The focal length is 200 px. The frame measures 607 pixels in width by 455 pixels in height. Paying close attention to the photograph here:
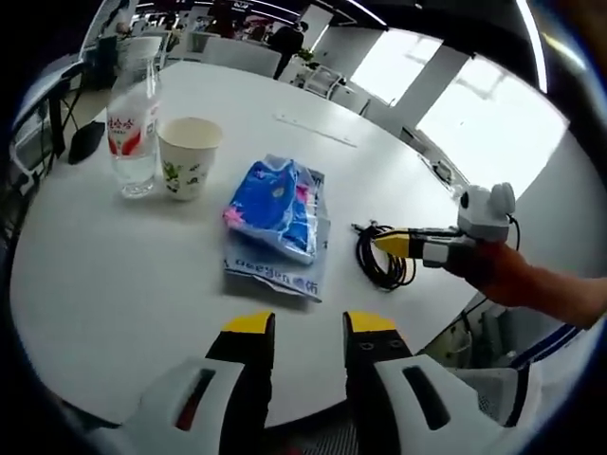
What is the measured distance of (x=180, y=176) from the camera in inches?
6.72

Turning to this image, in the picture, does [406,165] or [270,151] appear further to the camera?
[406,165]

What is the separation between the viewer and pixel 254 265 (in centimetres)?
18.1

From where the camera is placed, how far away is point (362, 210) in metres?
0.370

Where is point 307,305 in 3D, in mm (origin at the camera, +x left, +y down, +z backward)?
(2, 84, -201)

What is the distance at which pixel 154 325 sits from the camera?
11.5 cm

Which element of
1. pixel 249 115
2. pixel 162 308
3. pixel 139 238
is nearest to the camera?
pixel 162 308

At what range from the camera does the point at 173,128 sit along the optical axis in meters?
0.160

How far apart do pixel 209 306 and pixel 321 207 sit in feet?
0.680

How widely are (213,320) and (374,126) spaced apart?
129.6cm

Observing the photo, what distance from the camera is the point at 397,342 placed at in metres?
0.067

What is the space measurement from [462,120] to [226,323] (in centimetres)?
310.5

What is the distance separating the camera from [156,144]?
15.0 cm

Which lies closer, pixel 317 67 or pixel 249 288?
pixel 249 288

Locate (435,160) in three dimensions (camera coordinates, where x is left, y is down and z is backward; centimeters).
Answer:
(-172.0, -89.3, -223.7)

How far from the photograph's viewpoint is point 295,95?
2.437ft

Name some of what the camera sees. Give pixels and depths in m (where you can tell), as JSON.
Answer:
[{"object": "clear plastic water bottle", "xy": [133, 118]}, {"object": "paper cup", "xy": [188, 157], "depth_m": 0.156}, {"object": "black cable", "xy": [384, 261]}, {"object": "tabletop", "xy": [143, 275], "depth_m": 0.134}, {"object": "flat see-through bag", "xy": [270, 270]}]

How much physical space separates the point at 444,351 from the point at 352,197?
1839mm
